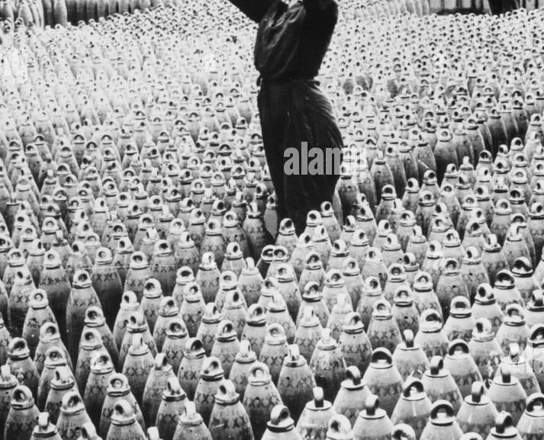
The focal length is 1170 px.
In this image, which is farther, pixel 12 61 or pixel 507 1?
pixel 507 1

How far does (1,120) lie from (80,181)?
1.02 m

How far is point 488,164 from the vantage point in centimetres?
445

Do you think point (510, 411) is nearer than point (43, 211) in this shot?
Yes

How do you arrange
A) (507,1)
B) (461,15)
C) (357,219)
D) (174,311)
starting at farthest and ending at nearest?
(507,1)
(461,15)
(357,219)
(174,311)

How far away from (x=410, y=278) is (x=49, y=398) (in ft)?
3.89

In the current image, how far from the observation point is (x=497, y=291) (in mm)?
3000

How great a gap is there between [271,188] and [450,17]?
4.43 m

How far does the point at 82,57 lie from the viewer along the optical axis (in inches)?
291

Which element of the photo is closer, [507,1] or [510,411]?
[510,411]

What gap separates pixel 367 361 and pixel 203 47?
16.5 ft

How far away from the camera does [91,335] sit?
285cm

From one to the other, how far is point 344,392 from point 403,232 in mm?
1465

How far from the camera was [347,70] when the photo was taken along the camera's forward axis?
6816mm

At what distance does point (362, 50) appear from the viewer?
24.1 feet

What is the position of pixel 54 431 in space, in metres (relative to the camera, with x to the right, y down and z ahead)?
(-0.44, 0.43, 2.41)

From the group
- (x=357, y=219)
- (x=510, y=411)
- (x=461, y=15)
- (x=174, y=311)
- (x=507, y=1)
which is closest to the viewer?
(x=510, y=411)

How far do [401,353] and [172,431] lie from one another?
56cm

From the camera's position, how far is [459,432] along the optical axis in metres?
2.27

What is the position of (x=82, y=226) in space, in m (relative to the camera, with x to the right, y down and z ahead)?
(-0.62, 0.02, 3.89)

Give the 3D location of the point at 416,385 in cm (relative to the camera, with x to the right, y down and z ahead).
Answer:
(29, 34, 238)

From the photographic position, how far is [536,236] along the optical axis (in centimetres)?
386

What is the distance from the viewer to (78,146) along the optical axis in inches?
212
